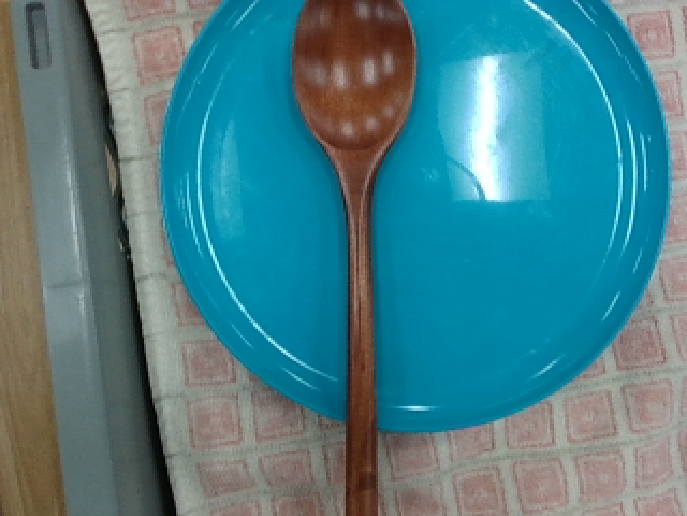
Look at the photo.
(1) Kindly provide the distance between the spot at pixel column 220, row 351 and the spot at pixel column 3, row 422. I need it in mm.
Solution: Approximately 149 millimeters
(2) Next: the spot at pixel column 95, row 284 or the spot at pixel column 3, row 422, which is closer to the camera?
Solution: The spot at pixel column 95, row 284
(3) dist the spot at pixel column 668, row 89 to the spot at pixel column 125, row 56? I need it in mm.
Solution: Approximately 196 millimeters
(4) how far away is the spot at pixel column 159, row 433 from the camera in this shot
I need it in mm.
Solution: Approximately 242 millimeters
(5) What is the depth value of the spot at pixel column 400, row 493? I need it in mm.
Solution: Approximately 237 millimeters
